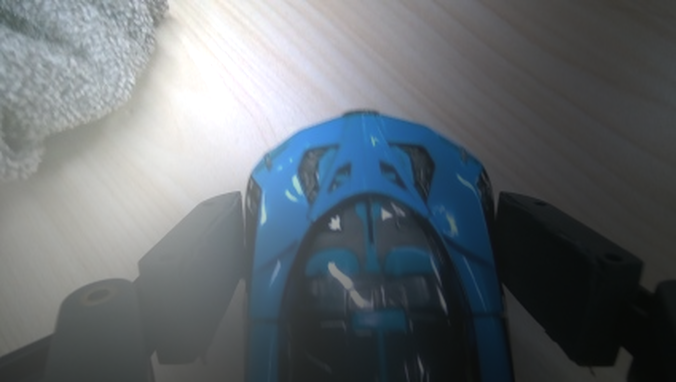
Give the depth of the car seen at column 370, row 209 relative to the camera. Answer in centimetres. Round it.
Somewhere near 8 cm.
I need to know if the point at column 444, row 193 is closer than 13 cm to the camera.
Yes.
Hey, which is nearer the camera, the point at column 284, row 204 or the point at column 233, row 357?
Pretty sure it's the point at column 284, row 204.
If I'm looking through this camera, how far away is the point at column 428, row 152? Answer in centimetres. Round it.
8 cm.
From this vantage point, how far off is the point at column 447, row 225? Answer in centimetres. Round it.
I'd say 7 cm.
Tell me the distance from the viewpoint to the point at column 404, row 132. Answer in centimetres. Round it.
About 8 cm.
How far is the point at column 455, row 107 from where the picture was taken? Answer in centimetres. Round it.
Roughly 13 cm.
